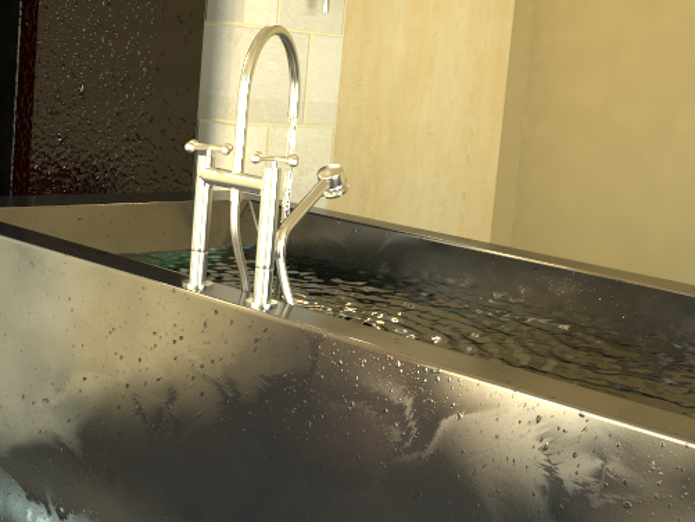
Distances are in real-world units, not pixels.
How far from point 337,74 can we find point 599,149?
1643 millimetres

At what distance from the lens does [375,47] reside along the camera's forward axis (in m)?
4.78

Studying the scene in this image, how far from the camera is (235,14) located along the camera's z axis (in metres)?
3.85

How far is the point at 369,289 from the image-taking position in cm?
286

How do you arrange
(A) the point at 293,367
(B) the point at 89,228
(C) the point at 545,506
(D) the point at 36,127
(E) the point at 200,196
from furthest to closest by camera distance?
(D) the point at 36,127 → (B) the point at 89,228 → (E) the point at 200,196 → (A) the point at 293,367 → (C) the point at 545,506

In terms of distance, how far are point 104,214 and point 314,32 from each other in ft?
4.31

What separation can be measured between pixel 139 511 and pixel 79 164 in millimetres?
1531

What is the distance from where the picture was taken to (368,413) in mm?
1817

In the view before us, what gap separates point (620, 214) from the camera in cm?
531

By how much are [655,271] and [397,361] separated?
3.66 metres

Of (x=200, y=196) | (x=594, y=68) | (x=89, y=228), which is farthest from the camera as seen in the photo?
(x=594, y=68)

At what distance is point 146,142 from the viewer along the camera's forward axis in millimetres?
3657

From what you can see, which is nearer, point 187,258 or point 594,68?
point 187,258

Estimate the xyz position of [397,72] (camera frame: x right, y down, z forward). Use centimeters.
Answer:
(20, -75, 490)

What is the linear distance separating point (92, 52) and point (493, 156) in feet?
8.01

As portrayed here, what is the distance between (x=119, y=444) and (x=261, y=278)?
0.46 metres

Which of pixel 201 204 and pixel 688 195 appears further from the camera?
pixel 688 195

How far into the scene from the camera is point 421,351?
1.79 m

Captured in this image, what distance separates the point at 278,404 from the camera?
6.39 feet

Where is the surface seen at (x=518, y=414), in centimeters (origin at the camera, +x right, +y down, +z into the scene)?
(23, 20, 163)

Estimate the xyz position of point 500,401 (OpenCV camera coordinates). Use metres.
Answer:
(0.20, 0.19, 1.65)

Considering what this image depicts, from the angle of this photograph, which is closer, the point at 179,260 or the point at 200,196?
the point at 200,196

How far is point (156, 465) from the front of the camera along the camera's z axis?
217 cm
